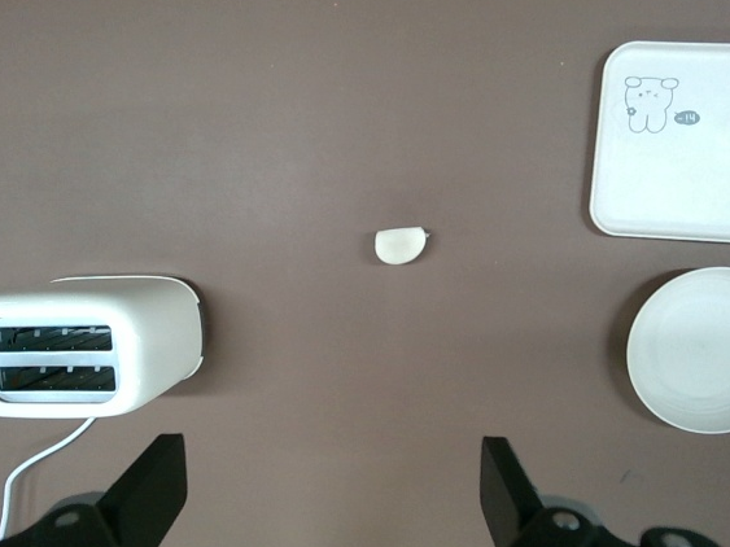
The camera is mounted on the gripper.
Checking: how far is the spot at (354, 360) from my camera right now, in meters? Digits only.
0.634
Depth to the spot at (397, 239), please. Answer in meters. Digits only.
0.594
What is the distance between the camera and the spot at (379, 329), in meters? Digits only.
0.628
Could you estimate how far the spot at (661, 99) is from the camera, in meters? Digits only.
0.573
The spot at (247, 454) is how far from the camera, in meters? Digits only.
0.656
